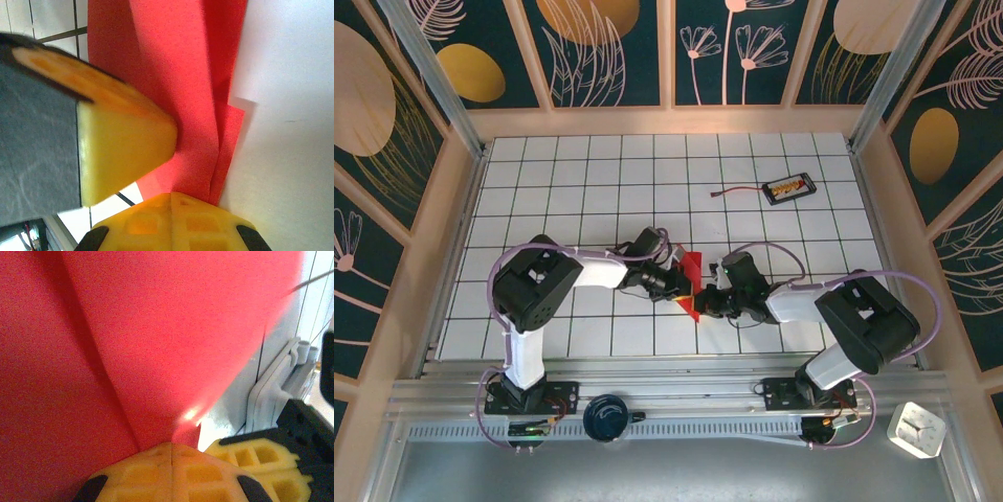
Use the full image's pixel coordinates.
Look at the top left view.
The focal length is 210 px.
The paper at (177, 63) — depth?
approximately 7.8 centimeters
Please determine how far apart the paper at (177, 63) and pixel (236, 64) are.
approximately 2.2 centimeters
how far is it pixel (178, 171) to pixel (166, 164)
approximately 0.7 centimeters
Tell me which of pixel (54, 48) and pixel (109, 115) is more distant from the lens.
pixel (54, 48)
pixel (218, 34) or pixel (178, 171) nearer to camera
pixel (218, 34)
